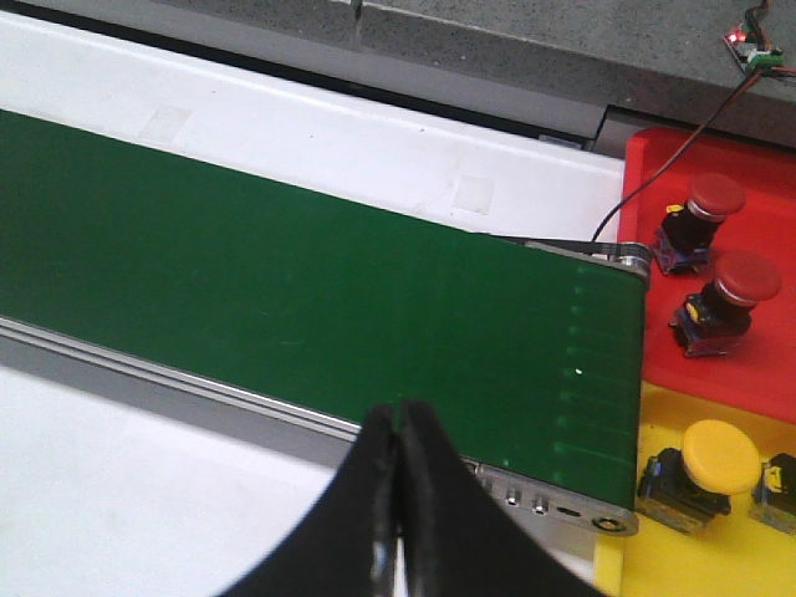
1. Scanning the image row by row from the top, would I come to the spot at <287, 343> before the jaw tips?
yes
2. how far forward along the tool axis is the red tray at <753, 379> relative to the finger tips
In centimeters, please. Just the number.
27.1
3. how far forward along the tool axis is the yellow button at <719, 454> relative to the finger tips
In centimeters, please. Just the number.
15.9
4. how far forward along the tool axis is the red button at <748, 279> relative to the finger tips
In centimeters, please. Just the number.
25.1
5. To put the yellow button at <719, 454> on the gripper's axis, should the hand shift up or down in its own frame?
down
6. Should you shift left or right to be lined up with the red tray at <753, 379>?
right
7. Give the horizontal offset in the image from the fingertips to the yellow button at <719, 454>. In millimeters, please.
right 156
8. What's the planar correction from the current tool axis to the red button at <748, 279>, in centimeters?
right 20.7 and down 5.6
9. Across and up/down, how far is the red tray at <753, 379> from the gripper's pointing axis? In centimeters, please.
right 23.7 and down 13.5
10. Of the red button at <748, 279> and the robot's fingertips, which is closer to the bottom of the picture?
the robot's fingertips
